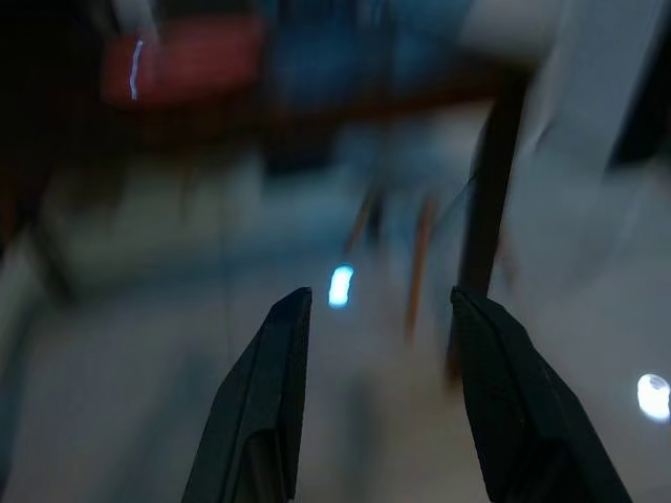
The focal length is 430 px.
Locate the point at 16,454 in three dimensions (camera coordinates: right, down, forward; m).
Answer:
(-0.670, 0.439, 0.895)

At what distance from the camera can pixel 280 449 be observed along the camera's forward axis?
0.231ft

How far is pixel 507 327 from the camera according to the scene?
8.7 cm

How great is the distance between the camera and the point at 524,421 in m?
0.07

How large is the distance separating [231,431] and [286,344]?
0.02 metres

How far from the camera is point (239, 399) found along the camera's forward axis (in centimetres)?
7.2

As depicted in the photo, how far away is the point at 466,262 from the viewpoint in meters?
0.73

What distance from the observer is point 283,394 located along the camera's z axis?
7.4 cm

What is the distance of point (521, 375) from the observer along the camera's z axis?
0.07 metres

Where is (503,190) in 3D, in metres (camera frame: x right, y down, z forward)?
(0.261, -0.085, 0.668)

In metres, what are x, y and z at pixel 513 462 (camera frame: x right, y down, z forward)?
(0.030, 0.037, 0.072)

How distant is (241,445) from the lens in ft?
0.21

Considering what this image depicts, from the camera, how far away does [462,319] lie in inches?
4.20
